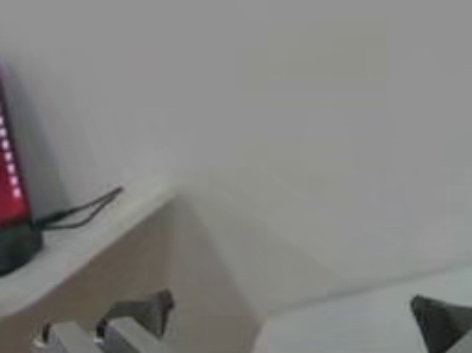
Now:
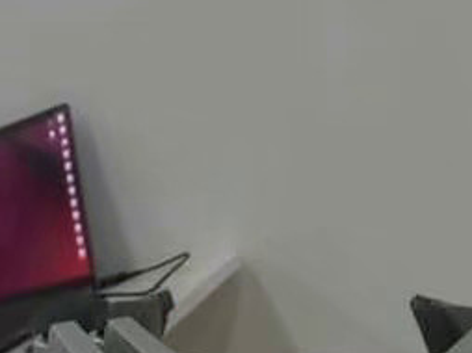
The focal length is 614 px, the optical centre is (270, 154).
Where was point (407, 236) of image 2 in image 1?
[329, 160]
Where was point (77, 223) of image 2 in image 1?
[9, 165]
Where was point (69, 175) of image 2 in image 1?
out of view
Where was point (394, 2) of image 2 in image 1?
out of view
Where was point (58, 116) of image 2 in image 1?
out of view
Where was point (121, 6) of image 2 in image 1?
out of view
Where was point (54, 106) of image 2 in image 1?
out of view
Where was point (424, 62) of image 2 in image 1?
out of view
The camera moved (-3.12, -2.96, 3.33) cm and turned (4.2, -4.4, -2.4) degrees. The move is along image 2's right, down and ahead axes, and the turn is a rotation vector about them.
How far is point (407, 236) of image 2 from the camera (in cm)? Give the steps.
Match in image 1: (329, 160)
Lens distortion: small
With the camera's turn undone = (329, 160) rotated by (-4.2, 4.4, 2.4) degrees = (376, 209)
Disparity in x = 376 - 407 = -31 px
Pixels from centre = 376 - 270 = 106 px
Depth = (focal length * move right - pixels from centre * move ahead) / disparity = (614 * (-3.12) - 106 * 3.33) / (-31) = (-1915.68 - 352.98) / (-31) = -2268.66 / (-31) = 73.2 cm
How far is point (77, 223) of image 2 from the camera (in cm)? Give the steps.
Match in image 1: (9, 165)
Lens distortion: small
With the camera's turn undone = (9, 165) rotated by (-4.2, 4.4, 2.4) degrees = (61, 199)
Disparity in y = 199 - 223 = -24 px
Pixels from centre = 199 - 154 = 45 px
Depth = (focal length * move down - pixels from centre * move ahead) / disparity = (614 * (-2.96) - 45 * 3.33) / (-24) = (-1817.44 - 149.85) / (-24) = -1967.29 / (-24) = 82.0 cm
